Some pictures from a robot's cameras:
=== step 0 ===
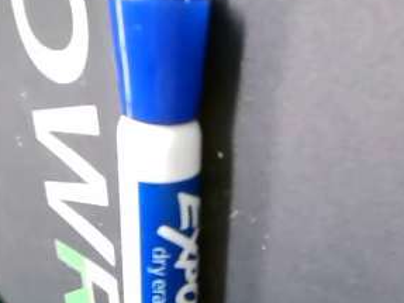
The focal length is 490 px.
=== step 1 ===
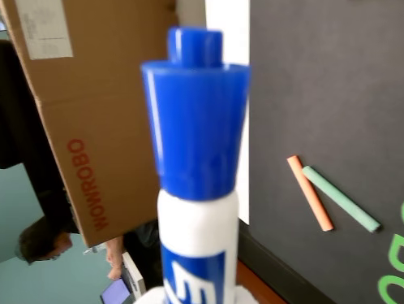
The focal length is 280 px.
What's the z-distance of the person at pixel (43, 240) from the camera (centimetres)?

159

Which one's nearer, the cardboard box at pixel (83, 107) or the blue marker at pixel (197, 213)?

blue marker

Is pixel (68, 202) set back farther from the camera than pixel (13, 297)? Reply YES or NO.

NO

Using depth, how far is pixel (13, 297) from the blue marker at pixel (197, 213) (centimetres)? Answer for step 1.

282

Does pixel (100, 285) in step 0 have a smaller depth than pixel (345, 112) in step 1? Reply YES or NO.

YES

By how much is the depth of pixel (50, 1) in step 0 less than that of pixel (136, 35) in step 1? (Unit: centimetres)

26

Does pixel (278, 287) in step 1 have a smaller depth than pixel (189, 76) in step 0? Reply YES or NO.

NO

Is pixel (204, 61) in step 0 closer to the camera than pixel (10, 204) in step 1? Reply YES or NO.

YES

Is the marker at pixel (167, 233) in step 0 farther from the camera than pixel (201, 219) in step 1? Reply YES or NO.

YES

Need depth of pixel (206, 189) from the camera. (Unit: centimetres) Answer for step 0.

11

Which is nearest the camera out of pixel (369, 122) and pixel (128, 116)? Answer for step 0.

pixel (369, 122)

